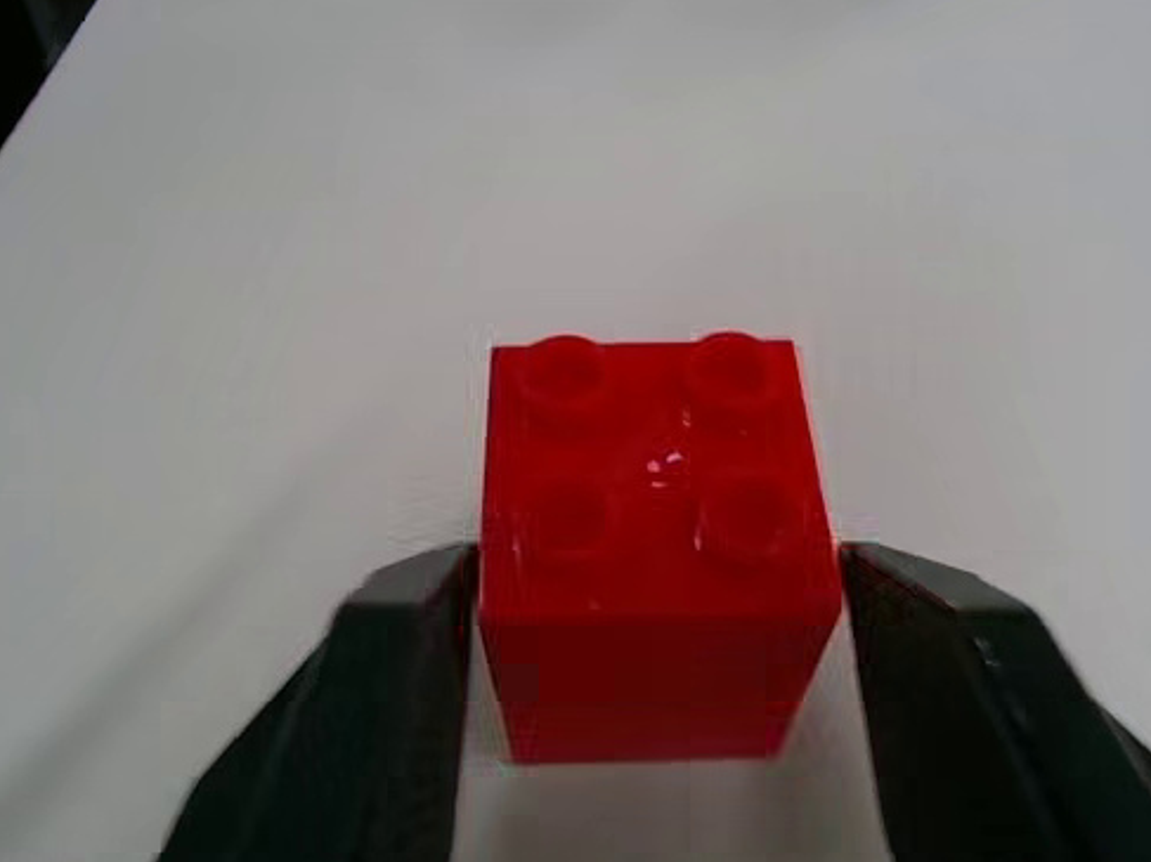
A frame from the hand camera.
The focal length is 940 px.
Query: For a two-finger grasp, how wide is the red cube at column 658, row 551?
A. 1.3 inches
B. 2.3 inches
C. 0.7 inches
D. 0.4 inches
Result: A
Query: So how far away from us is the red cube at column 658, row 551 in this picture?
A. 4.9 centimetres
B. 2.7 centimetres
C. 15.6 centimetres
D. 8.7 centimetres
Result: D
